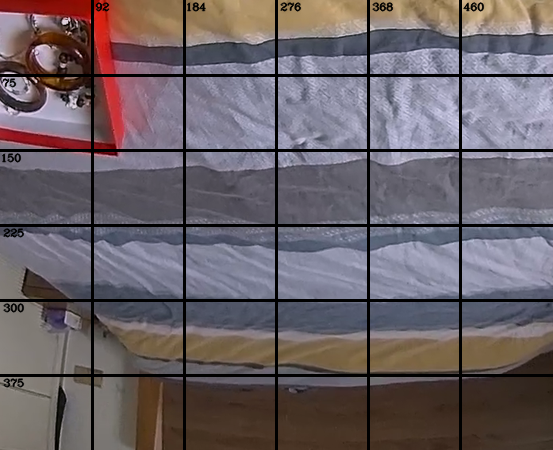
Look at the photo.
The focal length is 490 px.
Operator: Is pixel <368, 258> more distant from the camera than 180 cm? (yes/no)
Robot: no
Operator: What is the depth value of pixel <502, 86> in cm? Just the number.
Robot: 41.7
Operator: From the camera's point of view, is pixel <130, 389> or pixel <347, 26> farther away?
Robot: pixel <130, 389>
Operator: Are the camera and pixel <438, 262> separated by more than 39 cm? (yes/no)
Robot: yes
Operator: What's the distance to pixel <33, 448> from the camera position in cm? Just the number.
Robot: 192.6
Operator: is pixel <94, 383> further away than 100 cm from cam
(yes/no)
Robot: yes
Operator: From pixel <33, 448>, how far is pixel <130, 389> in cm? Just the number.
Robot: 60.1
